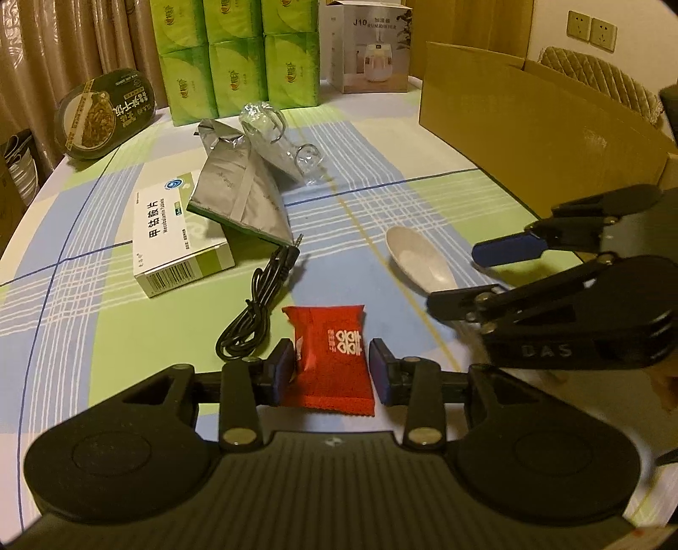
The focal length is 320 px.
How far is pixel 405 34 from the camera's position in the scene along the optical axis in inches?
17.76

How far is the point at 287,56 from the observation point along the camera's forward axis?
0.394m

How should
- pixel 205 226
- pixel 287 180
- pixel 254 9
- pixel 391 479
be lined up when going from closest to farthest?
pixel 391 479
pixel 205 226
pixel 287 180
pixel 254 9

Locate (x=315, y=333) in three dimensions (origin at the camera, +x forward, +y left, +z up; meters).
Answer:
(0.151, 0.008, -0.030)

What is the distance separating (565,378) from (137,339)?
0.900 feet

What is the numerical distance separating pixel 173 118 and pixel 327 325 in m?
0.463

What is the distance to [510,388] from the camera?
3.10 inches

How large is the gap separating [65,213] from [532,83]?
0.521 metres

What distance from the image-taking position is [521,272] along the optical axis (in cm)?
21.4

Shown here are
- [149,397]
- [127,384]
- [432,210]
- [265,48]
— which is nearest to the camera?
[149,397]

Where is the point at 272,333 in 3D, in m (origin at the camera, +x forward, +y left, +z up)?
(0.181, 0.036, -0.037)

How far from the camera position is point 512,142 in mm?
264

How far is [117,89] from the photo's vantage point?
0.367 metres

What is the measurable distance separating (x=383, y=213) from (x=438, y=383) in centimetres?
19.7

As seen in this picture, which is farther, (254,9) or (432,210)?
(254,9)

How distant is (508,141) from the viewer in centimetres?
26.8

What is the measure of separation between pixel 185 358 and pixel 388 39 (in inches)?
22.88

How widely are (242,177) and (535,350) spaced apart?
21.3 cm

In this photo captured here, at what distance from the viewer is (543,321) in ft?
0.323

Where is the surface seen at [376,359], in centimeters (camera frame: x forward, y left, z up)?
(13.1, -1.8, -3.8)

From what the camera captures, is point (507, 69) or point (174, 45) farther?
point (174, 45)

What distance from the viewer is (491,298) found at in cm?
13.0

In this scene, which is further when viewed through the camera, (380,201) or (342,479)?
(380,201)
